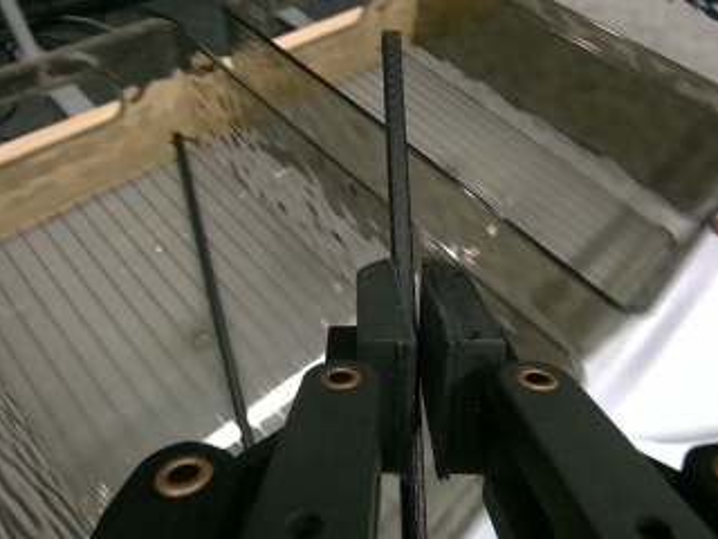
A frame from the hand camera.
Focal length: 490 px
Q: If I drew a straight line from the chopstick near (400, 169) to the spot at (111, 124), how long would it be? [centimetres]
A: It comes to 21.4 cm.
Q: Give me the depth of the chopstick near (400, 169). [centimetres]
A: Somewhere near 12.3 cm.
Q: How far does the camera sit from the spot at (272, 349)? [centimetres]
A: That's 23.5 cm.
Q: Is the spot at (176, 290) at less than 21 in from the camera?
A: yep
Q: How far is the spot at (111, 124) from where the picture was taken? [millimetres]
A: About 269 mm.
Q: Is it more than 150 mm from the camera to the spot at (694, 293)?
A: yep
